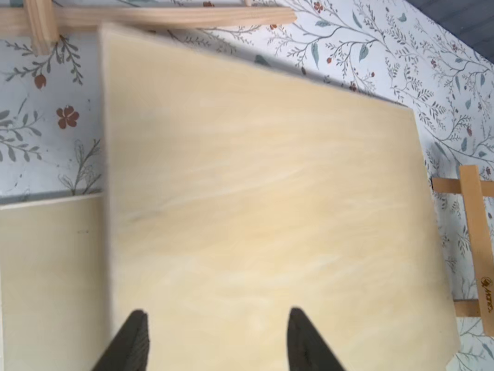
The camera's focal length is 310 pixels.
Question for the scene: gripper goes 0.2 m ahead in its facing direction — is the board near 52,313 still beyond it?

no

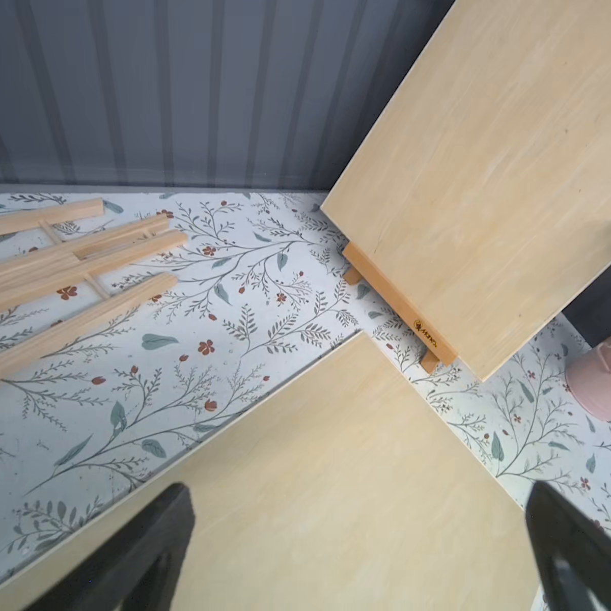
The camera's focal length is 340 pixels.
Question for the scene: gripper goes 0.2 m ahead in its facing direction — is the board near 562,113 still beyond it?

yes

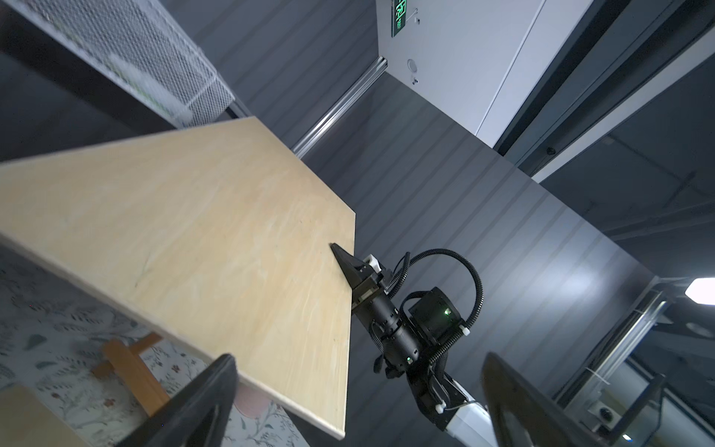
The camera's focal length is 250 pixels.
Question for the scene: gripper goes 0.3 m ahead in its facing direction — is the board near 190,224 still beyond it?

no

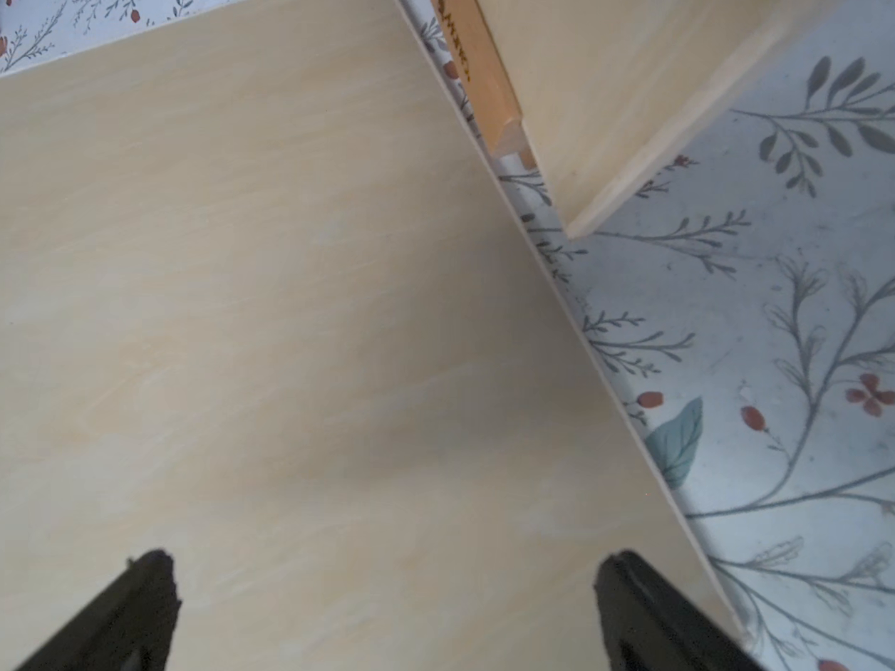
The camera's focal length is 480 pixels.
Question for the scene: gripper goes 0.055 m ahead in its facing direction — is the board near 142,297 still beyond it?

yes

